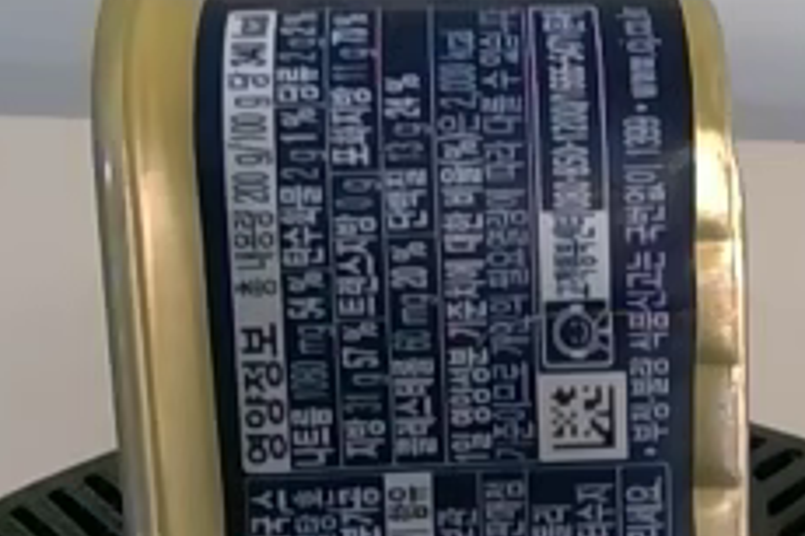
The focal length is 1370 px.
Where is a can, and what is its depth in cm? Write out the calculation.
Pixel: (425, 229)
Endpoints: (132, 520), (742, 467)
Size in pixels = sqrt((742 - 132)^2 + (520 - 467)^2) = 612 px
Physical size ≈ 4.6 cm
Distance from the camera = focal length * physical size / size in pixels = 1370 * 4.6 / 612 = 10.3 cm
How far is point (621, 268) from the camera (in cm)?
10.2
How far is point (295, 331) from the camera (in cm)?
10.0
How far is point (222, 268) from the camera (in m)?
0.099
